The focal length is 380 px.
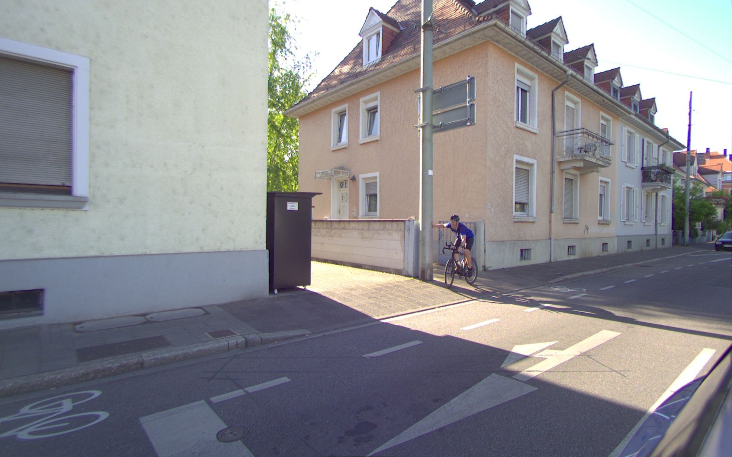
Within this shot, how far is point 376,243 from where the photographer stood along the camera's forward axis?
11.0 m

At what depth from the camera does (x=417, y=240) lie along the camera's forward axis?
9.93 metres

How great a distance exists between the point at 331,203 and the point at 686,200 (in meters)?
32.7

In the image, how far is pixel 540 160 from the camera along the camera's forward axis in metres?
14.4

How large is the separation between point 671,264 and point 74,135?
64.1 feet

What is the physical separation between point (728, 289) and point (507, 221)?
18.6 ft

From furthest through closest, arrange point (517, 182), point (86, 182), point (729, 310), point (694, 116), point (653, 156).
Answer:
point (694, 116), point (653, 156), point (517, 182), point (729, 310), point (86, 182)

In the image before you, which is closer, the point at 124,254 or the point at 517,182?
the point at 124,254

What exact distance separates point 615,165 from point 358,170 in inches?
540

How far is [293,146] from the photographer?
98.4 ft

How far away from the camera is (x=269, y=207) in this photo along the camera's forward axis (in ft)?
24.9

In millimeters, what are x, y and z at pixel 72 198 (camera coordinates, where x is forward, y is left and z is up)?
(5221, 3978, 347)

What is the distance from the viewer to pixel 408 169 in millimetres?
14681

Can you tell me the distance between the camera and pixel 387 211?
1564 cm

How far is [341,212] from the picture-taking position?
18.6m

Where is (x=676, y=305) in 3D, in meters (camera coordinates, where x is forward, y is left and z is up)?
(7.33, -6.11, -1.51)

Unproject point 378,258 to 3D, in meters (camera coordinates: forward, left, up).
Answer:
(10.95, -0.51, -0.95)

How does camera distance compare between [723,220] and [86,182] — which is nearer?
[86,182]

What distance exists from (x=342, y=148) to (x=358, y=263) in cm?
781

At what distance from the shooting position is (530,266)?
12841 mm

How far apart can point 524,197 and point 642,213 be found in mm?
14165

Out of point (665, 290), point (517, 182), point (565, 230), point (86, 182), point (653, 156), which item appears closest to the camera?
point (86, 182)

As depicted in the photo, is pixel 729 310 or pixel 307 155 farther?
pixel 307 155
